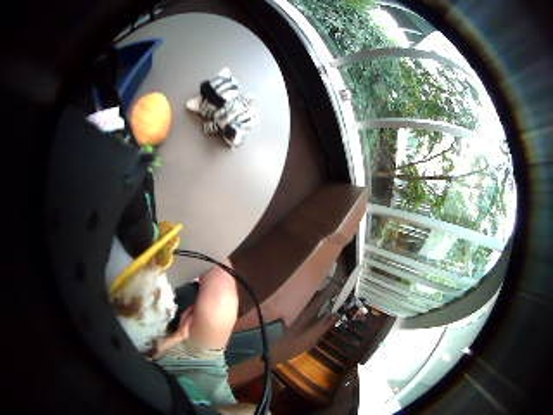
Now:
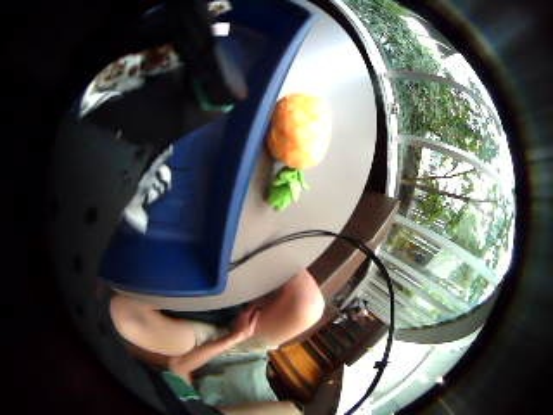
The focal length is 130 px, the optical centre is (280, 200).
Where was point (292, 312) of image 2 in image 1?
[196, 298]
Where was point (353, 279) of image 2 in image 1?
[344, 275]
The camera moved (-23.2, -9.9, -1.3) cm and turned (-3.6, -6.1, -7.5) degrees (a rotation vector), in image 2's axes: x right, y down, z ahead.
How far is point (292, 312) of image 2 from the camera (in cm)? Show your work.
Same point in image 1: (196, 298)
Lens distortion: too large to triangulate
Estimated depth ≈ 27.1 cm
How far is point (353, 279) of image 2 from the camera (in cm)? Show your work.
Same point in image 1: (344, 275)
Lens distortion: too large to triangulate
Estimated depth ≈ 268.2 cm
